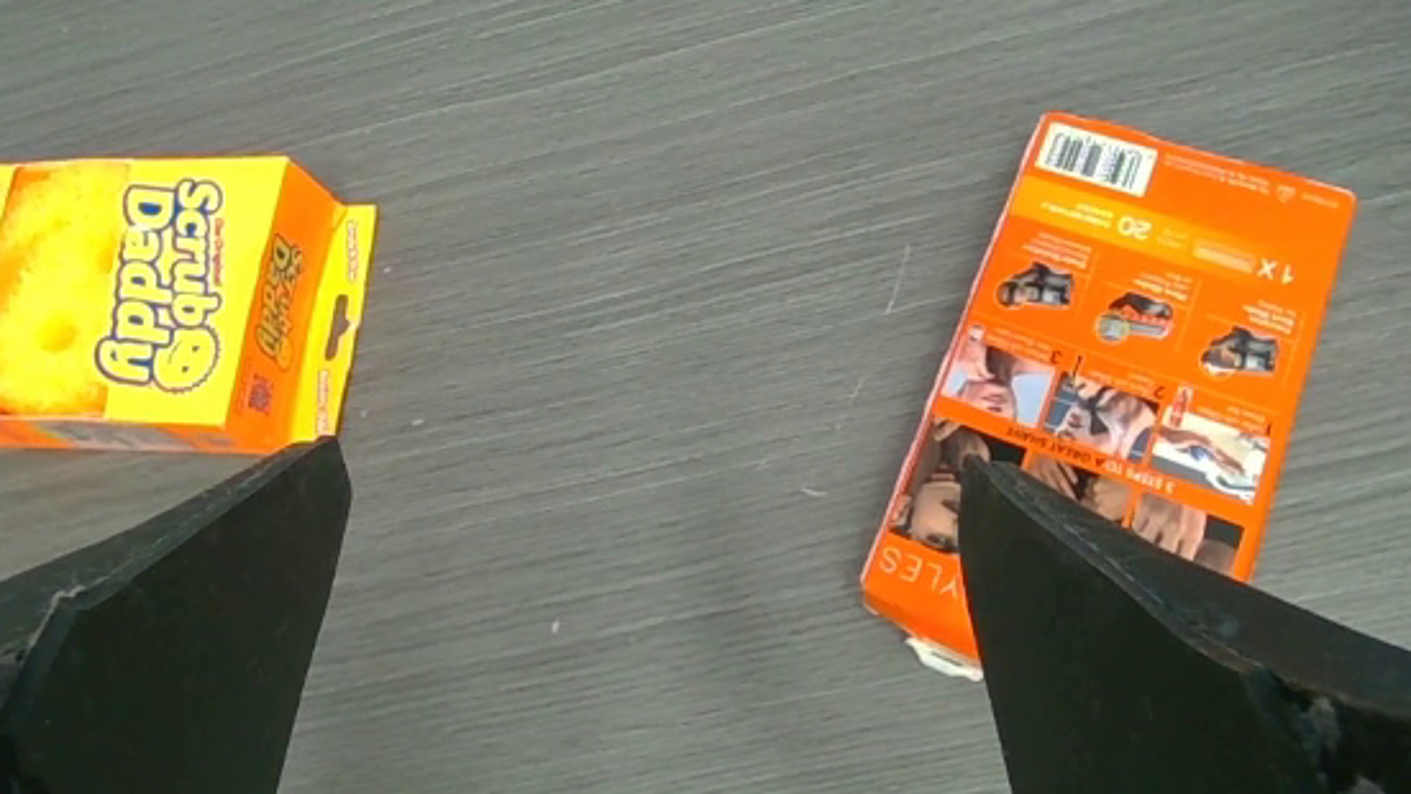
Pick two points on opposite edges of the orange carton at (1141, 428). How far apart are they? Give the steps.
Actual size: about 10.0 cm
Endpoints: (943, 369), (1276, 469)
Apparent size = sqrt((1276 - 943)^2 + (469 - 369)^2) = 348 px
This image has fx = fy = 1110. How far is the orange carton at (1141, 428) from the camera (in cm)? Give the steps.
Distance from the camera = focal length * actual size / apparent size = 1110 * 10.0 / 348 = 31.9 cm
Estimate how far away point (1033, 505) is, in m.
0.123
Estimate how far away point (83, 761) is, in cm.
8.6
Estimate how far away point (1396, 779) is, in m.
0.061
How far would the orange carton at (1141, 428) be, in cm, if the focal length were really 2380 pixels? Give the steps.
Distance from the camera = focal length * actual size / apparent size = 2380 * 10.0 / 348 = 68.4 cm
